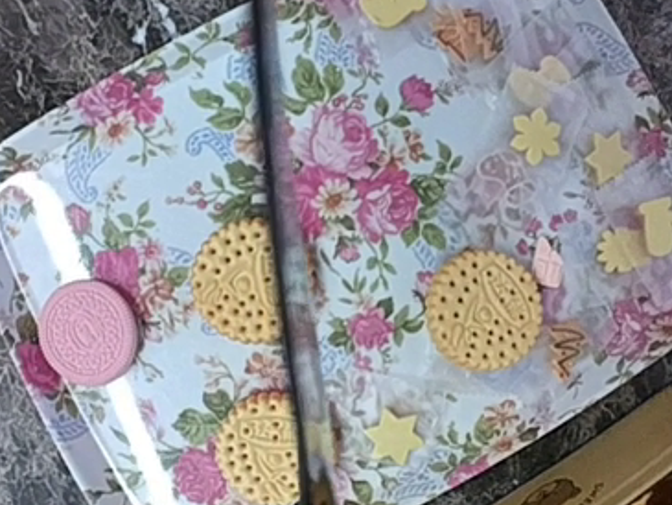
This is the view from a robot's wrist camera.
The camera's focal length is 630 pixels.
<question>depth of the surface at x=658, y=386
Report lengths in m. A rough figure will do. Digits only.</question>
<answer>0.26</answer>
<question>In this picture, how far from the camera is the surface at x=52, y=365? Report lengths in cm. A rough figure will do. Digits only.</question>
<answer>24</answer>
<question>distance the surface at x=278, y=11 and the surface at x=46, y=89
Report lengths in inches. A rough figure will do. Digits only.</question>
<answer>4</answer>
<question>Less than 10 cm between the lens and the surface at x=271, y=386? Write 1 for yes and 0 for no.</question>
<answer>0</answer>
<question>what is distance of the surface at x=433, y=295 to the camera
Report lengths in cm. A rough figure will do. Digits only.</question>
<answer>24</answer>
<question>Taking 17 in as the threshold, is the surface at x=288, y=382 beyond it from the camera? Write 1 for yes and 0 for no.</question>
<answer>0</answer>
